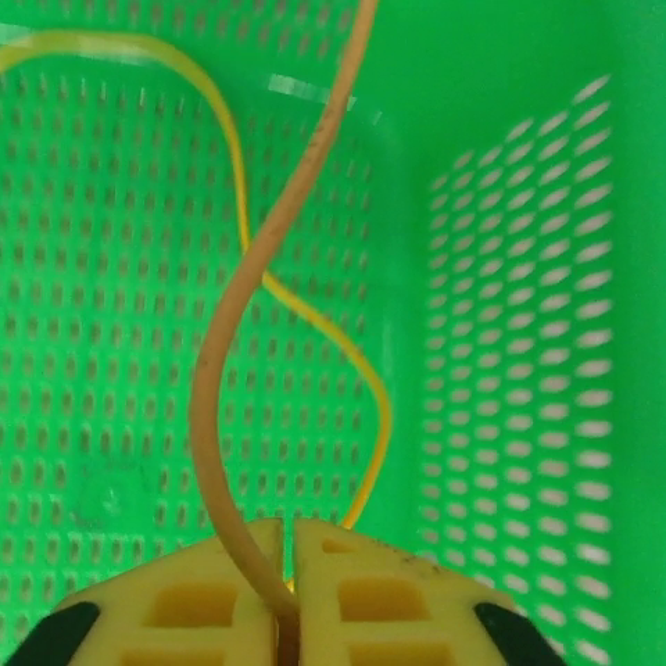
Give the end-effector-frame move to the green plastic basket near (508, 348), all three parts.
Right: 6.3 cm / up: 0.2 cm / forward: 7.0 cm.
